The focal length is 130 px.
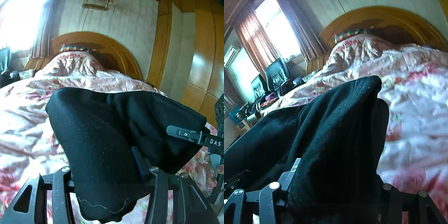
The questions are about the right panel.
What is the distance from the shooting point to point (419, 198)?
54mm

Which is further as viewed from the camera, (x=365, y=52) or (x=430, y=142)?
(x=365, y=52)

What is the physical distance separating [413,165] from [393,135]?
9.6 cm

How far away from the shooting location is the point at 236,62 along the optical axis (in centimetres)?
229.2

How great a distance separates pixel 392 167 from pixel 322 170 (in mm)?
156

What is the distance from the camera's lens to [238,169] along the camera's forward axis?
0.444 ft

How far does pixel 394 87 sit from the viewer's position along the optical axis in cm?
39.5

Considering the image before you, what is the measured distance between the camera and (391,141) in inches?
9.50

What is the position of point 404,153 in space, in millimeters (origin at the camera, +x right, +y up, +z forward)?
(127, -71, 197)

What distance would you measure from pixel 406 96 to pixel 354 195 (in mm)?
335

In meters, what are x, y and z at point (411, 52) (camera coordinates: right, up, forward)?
(0.386, 0.318, 0.514)

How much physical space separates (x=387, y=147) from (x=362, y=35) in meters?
1.434

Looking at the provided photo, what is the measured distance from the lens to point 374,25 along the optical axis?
4.403ft

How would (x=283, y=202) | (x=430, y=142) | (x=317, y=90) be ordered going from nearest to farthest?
1. (x=283, y=202)
2. (x=430, y=142)
3. (x=317, y=90)

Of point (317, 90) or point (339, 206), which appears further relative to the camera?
point (317, 90)

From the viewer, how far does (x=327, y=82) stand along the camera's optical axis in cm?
71.3

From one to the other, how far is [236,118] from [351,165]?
3.608 metres

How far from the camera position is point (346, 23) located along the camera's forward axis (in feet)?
4.718

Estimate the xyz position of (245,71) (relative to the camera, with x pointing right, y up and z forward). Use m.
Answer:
(-2.171, 1.062, 2.385)

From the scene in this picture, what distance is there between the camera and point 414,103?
0.963 feet

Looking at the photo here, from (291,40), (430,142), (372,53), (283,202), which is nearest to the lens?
(283,202)

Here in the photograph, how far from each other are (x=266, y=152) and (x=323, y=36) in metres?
1.889

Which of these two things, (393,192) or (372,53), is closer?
(393,192)
